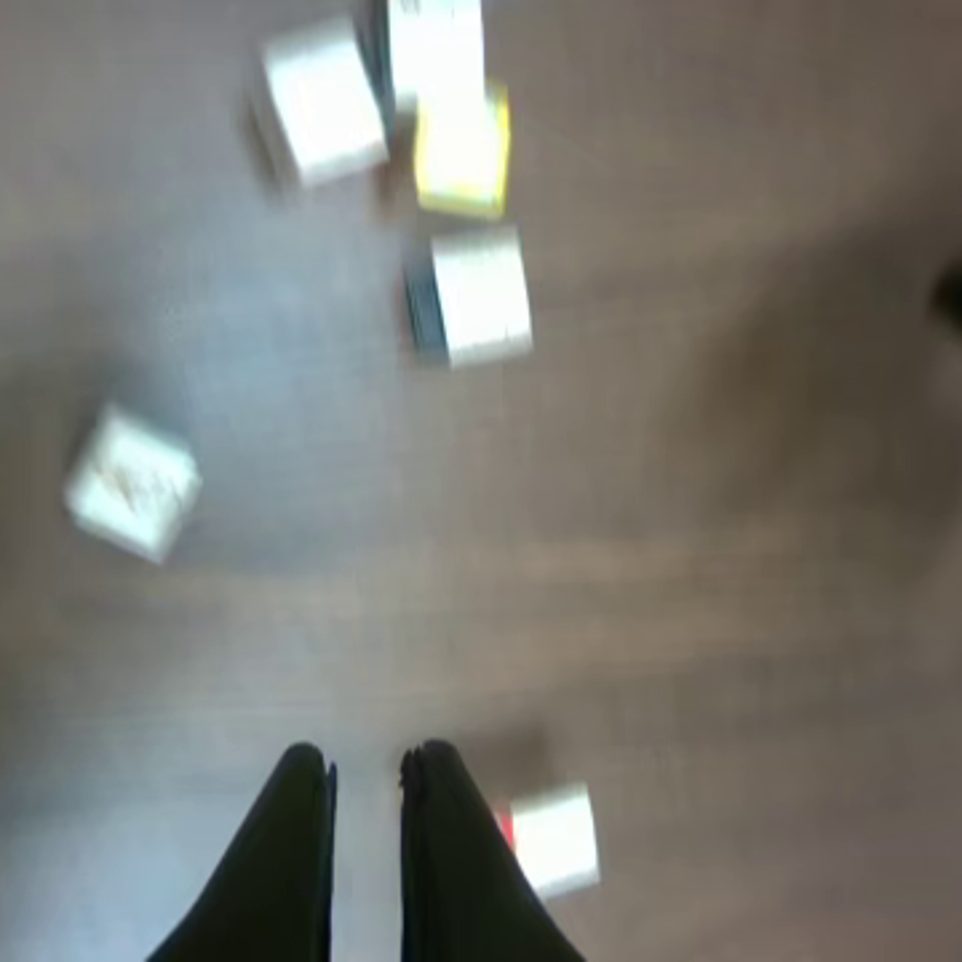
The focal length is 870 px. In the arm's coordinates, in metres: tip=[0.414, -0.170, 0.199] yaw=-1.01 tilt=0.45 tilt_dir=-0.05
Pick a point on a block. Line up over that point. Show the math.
Block: pixel (129, 493)
Where the gripper would land: (189, 528)
Gap right in the picture: about -0.020 m
Gap up in the picture: about 0.016 m
Picture right, in the arm's axes = (cos(yaw), sin(yaw)) = (cos(-1.01), sin(-1.01)) = (0.532, -0.847)
Picture up, in the arm's axes = (-sin(yaw), cos(yaw)) = (0.847, 0.532)
Move = gap right * picture right + gap up * picture up = -0.020 * (0.532, -0.847) + 0.016 * (0.847, 0.532) = (0.003, 0.025) m
Goal = tip + move = (0.414, -0.170) + (0.003, 0.025) = (0.417, -0.145) m
Length of the move = sqrt(0.003^2 + 0.025^2) = 0.025 m
Already lined up (within 0.02 m)? 0.025 >= 0.02, so no
